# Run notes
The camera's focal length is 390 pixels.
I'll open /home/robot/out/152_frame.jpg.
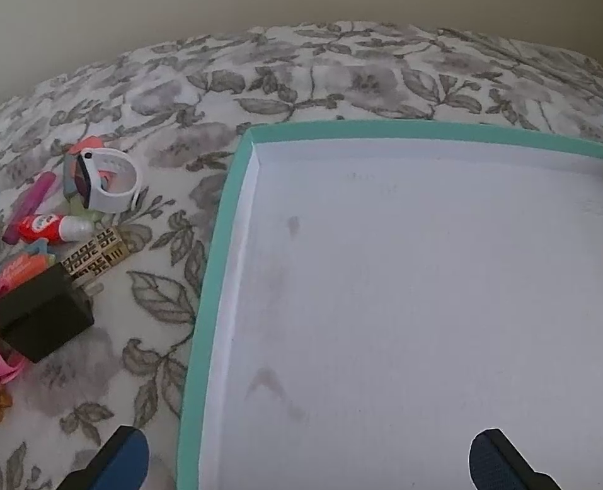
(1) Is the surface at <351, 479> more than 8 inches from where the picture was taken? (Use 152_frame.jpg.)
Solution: no
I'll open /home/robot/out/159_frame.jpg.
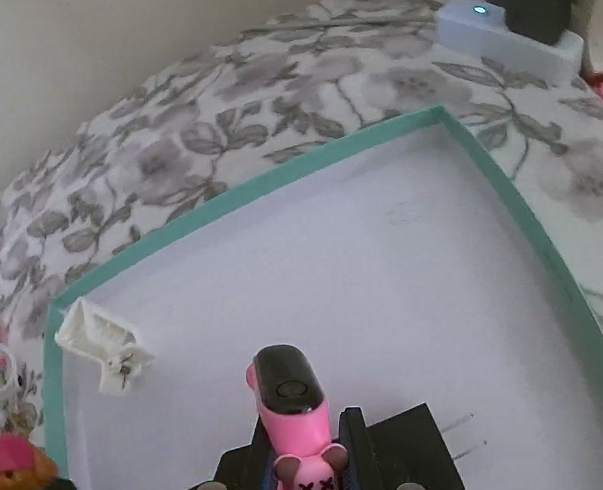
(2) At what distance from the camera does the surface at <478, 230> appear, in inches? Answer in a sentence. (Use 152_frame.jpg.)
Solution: As far as I can tell, the surface at <478, 230> is 8.3 inches from the camera.
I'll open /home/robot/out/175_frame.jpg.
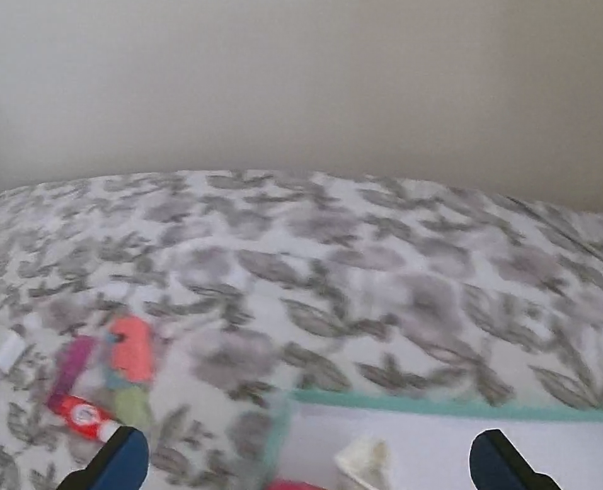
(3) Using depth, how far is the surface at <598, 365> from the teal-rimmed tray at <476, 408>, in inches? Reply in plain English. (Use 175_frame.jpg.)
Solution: Straight-line distance, the surface at <598, 365> to the teal-rimmed tray at <476, 408>: 5.5 inches.
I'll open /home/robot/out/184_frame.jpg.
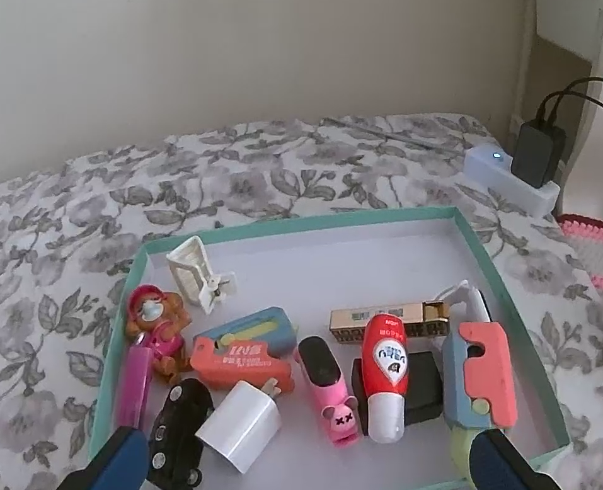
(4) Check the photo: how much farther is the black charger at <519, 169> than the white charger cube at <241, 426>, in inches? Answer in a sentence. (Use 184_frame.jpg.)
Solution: The front-to-back separation from the white charger cube at <241, 426> back to the black charger at <519, 169> is 7.2 inches.
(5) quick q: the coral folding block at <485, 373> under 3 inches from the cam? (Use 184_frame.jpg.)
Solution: no
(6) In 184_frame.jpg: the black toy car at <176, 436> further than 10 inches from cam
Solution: no
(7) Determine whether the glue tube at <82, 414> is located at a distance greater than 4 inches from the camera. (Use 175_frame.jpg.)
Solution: yes
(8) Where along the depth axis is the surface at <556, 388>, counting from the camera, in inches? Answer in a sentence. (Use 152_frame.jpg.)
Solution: The surface at <556, 388> lies at roughly 5.8 inches from the camera.
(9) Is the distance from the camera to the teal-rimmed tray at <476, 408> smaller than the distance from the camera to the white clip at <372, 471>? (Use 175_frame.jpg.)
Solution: no
